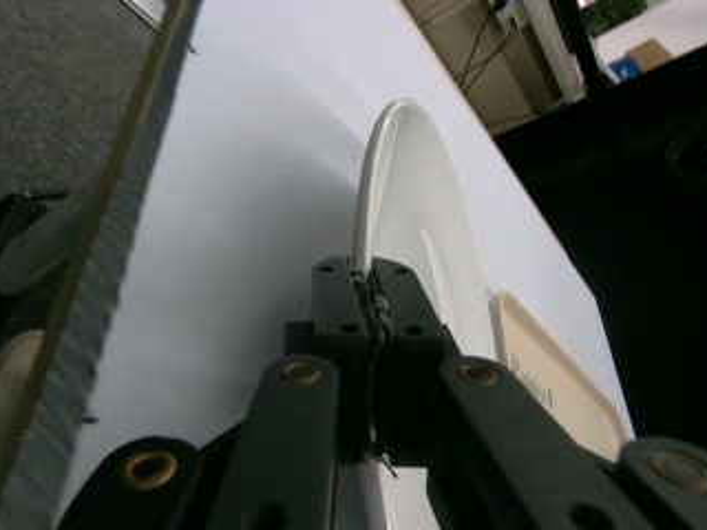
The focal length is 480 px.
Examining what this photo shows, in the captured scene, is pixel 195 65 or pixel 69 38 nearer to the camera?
pixel 195 65

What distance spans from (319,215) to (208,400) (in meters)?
0.099

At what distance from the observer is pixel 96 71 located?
747 millimetres

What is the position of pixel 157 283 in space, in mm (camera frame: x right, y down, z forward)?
(-50, 5, 120)

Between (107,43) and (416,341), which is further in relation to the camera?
(107,43)

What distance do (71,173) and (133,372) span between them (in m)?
0.668

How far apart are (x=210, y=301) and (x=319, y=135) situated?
0.386 feet

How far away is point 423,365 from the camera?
84mm

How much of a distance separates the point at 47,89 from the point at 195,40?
661mm

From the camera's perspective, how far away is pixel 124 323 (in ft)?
0.356

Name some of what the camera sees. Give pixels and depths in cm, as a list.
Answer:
- plate [416, 208]: 23.9 cm

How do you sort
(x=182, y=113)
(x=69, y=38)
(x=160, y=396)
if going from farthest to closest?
(x=69, y=38), (x=182, y=113), (x=160, y=396)

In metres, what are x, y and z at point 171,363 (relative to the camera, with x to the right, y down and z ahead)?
(-0.045, 0.024, 0.116)

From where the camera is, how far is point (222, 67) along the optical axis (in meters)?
0.174

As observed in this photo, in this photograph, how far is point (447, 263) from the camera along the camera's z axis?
260 millimetres

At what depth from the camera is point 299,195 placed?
192 millimetres

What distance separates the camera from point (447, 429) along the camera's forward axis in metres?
0.071

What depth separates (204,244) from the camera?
0.453 feet
